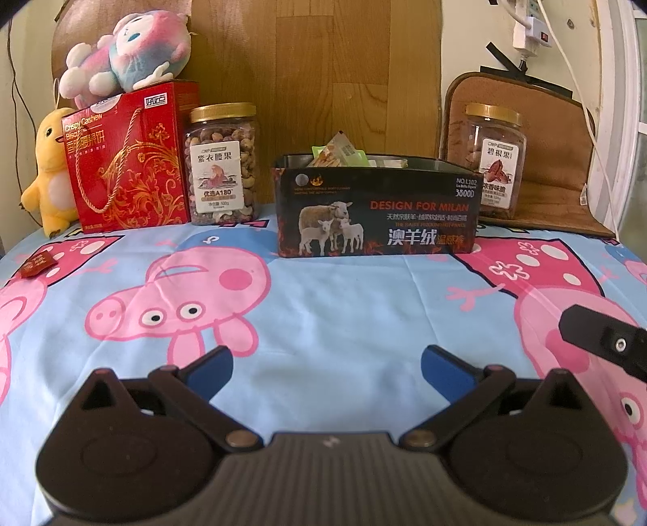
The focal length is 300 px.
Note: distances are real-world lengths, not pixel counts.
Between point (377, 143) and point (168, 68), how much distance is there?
1.121 feet

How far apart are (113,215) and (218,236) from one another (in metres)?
0.199

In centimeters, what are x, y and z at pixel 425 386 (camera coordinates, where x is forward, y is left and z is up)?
(15.1, -5.2, -5.9)

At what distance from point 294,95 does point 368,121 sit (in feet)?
0.408

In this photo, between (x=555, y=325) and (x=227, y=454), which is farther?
(x=555, y=325)

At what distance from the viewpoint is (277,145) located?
1.466 ft

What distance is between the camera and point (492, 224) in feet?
1.221

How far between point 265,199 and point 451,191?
10.97 inches

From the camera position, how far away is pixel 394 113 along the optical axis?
1.390 ft

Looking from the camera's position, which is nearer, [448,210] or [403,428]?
[403,428]

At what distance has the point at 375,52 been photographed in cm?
36.7

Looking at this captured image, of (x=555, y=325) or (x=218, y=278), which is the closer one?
(x=555, y=325)

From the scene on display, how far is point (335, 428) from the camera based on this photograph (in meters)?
0.131

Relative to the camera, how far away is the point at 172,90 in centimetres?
27.4

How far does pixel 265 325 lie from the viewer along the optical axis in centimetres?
19.4

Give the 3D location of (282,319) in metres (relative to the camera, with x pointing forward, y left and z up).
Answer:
(0.200, 0.032, -0.028)

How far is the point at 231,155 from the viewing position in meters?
0.322

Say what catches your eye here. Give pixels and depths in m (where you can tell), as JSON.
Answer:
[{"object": "brown mat", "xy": [526, 121]}, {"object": "yellow plush", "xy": [49, 174]}, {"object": "pecan jar", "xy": [494, 162], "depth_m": 0.352}, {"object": "cashew jar", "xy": [221, 166], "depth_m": 0.325}, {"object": "red gift box", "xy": [130, 162], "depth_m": 0.312}, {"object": "small red snack packet", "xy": [39, 263]}]
